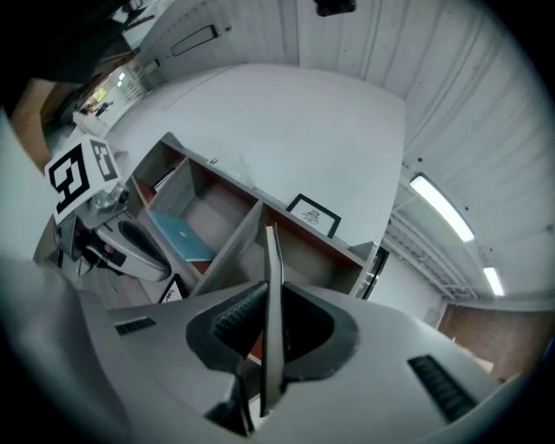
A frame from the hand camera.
> Which is farther out, the surface at (353,163) or the surface at (308,238)?
the surface at (353,163)
> Check whether the distance from the camera to the surface at (357,153) exceeds 0.18 m. Return a boolean.
true
> What depth does the camera see the surface at (191,228) at? Use m.
0.416 m
> Tell me if the surface at (173,257) is farther away than the surface at (217,272). Return a boolean.
true
> How much distance separates the camera from the surface at (226,231)? Use m.
0.404 m
